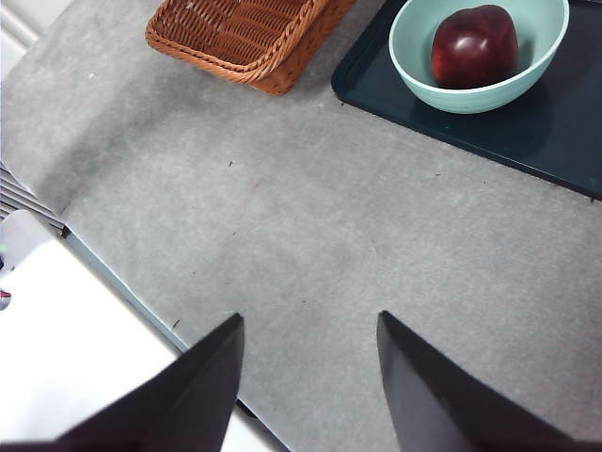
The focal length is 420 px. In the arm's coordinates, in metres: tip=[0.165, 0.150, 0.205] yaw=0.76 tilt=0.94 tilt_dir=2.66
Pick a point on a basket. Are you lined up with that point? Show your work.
Basket: pixel (249, 39)
Where the gripper would land, going straight down: (422, 399)
Offset right in the picture ≈ -0.140 m
Offset up in the picture ≈ 0.371 m
Picture right, in the arm's axes = (cos(yaw), sin(yaw)) = (cos(0.76), sin(0.76)) = (0.725, 0.689)
Picture up, in the arm's axes = (-sin(yaw), cos(yaw)) = (-0.689, 0.725)
Move = offset right * picture right + offset up * picture up = -0.140 * (0.725, 0.689) + 0.371 * (-0.689, 0.725) = (-0.357, 0.173) m
New position = tip + move = (0.165, 0.150) + (-0.357, 0.173) = (-0.192, 0.323) m
Distance to move = sqrt((-0.357)^2 + 0.173^2) = 0.397 m
Lined up (within 0.02 m)? 0.397 >= 0.02, so no
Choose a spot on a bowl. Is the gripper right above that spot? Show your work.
Bowl: pixel (470, 94)
Where the gripper would land, going straight down: (422, 399)
Offset right in the picture ≈ 0.063 m
Offset up in the picture ≈ 0.180 m
Picture right, in the arm's axes = (cos(yaw), sin(yaw)) = (cos(0.76), sin(0.76)) = (0.725, 0.689)
Picture up, in the arm's axes = (-sin(yaw), cos(yaw)) = (-0.689, 0.725)
Move = offset right * picture right + offset up * picture up = 0.063 * (0.725, 0.689) + 0.180 * (-0.689, 0.725) = (-0.078, 0.174) m
New position = tip + move = (0.165, 0.150) + (-0.078, 0.174) = (0.087, 0.324) m
Distance to move = sqrt((-0.078)^2 + 0.174^2) = 0.191 m
Lined up (within 0.02 m)? 0.191 >= 0.02, so no
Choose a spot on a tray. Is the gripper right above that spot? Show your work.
Tray: pixel (527, 132)
Where the gripper would land, going straight down: (422, 399)
Offset right in the picture ≈ 0.098 m
Offset up in the picture ≈ 0.180 m
Picture right, in the arm's axes = (cos(yaw), sin(yaw)) = (cos(0.76), sin(0.76)) = (0.725, 0.689)
Picture up, in the arm's axes = (-sin(yaw), cos(yaw)) = (-0.689, 0.725)
Move = offset right * picture right + offset up * picture up = 0.098 * (0.725, 0.689) + 0.180 * (-0.689, 0.725) = (-0.053, 0.198) m
New position = tip + move = (0.165, 0.150) + (-0.053, 0.198) = (0.112, 0.348) m
Distance to move = sqrt((-0.053)^2 + 0.198^2) = 0.205 m
Lined up (within 0.02 m)? 0.205 >= 0.02, so no
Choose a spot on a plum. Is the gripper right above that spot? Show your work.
Plum: pixel (475, 45)
Where the gripper would land, going straight down: (422, 399)
Offset right in the picture ≈ 0.072 m
Offset up in the picture ≈ 0.217 m
Picture right, in the arm's axes = (cos(yaw), sin(yaw)) = (cos(0.76), sin(0.76)) = (0.725, 0.689)
Picture up, in the arm's axes = (-sin(yaw), cos(yaw)) = (-0.689, 0.725)
Move = offset right * picture right + offset up * picture up = 0.072 * (0.725, 0.689) + 0.217 * (-0.689, 0.725) = (-0.097, 0.207) m
New position = tip + move = (0.165, 0.150) + (-0.097, 0.207) = (0.068, 0.357) m
Distance to move = sqrt((-0.097)^2 + 0.207^2) = 0.229 m
Lined up (within 0.02 m)? 0.229 >= 0.02, so no
